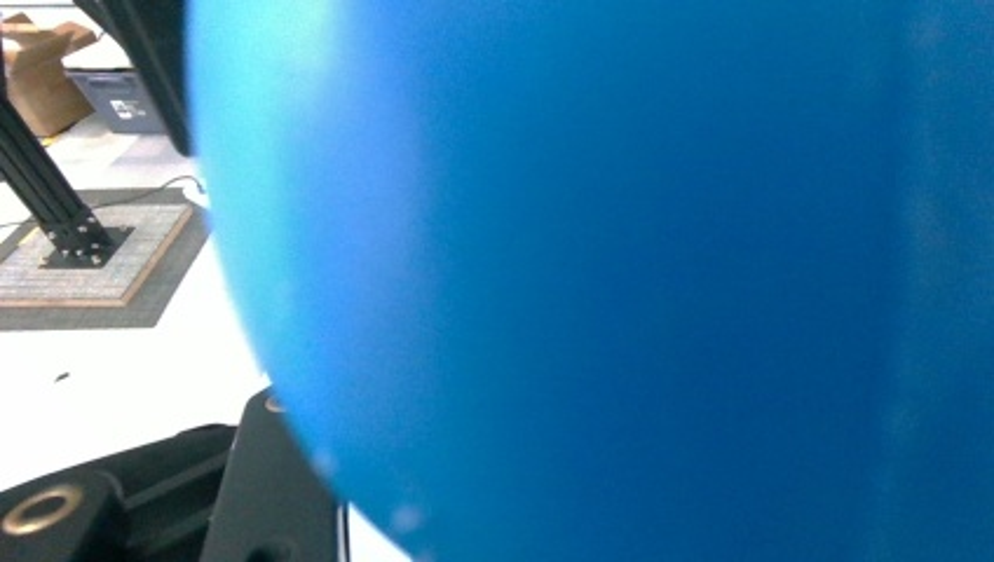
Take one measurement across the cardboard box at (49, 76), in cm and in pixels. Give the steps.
Real span ≈ 36.8 cm
Endpoints: (49, 31), (49, 134)
Apparent span = 134 - 31 = 103 px
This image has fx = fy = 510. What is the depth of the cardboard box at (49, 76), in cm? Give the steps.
Distance from the camera = focal length * real span / apparent span = 510 * 36.8 / 103 = 182.2 cm
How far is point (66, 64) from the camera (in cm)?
183.7
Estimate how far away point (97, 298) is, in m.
1.321
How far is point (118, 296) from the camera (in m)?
1.324
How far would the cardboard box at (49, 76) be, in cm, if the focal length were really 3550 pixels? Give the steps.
Distance from the camera = focal length * real span / apparent span = 3550 * 36.8 / 103 = 1268.3 cm
